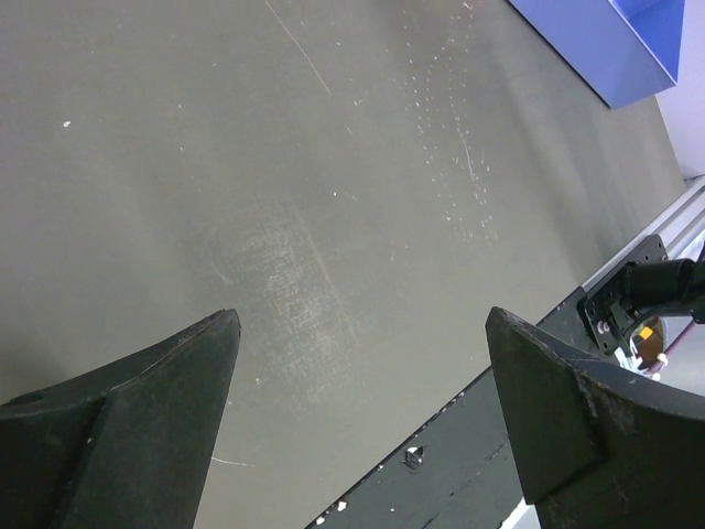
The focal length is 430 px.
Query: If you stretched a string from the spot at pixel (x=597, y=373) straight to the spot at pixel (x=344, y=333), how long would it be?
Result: Approximately 23.3 centimetres.
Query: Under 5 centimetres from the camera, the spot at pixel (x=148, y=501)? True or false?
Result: False.
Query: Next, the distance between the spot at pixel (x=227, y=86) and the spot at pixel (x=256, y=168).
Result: Approximately 5.7 centimetres.
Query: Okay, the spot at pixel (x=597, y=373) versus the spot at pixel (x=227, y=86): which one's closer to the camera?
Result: The spot at pixel (x=597, y=373).
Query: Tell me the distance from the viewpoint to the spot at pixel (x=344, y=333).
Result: Approximately 31.1 centimetres.
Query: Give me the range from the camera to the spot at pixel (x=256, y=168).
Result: Approximately 29.0 centimetres.
